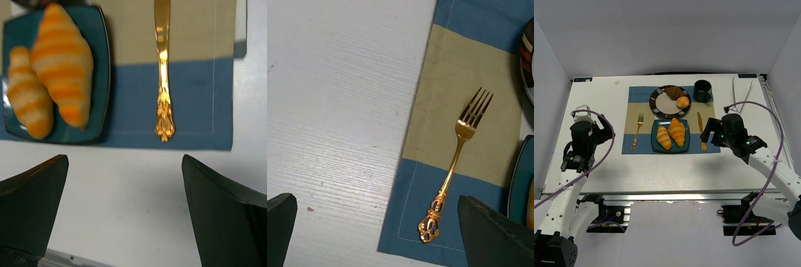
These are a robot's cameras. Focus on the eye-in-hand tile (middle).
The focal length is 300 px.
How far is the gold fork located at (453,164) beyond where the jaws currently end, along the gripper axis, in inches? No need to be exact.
6
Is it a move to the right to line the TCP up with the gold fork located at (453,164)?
yes
